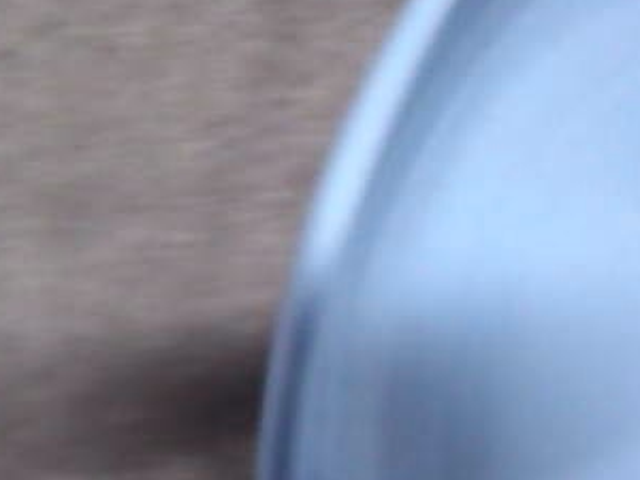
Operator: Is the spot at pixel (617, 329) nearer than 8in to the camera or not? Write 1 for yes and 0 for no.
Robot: 1
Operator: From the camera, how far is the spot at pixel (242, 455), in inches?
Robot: 5.8in
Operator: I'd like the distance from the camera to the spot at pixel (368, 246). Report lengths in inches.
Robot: 5.1in
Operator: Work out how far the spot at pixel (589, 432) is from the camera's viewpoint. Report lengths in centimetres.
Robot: 14.7cm
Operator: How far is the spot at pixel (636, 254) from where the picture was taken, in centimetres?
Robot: 15.0cm
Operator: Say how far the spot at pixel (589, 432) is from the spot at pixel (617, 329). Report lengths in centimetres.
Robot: 1.6cm
